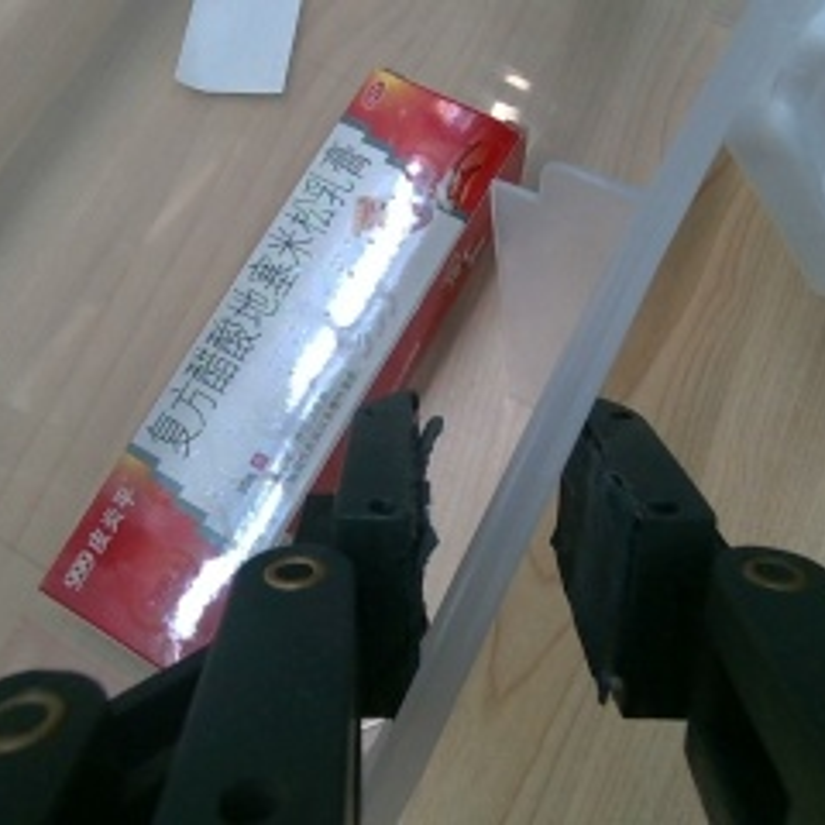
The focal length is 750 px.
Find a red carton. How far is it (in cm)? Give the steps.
Pixel: (352, 276)
Opposite edges: (120, 641), (464, 106)
Span in pixels = sqrt((464 - 120)^2 + (641 - 106)^2) = 636 px
Physical span: about 13.8 cm
Depth = focal length * physical span / span in pixels = 750 * 13.8 / 636 = 16.3 cm
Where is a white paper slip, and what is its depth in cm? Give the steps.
Pixel: (235, 53)
Opposite edges: (183, 46), (290, 46)
Span in pixels = 290 - 183 = 107 px
Physical span: about 3.2 cm
Depth = focal length * physical span / span in pixels = 750 * 3.2 / 107 = 22.4 cm
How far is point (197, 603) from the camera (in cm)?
14.8
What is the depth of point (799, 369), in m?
0.174
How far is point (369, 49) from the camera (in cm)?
21.0
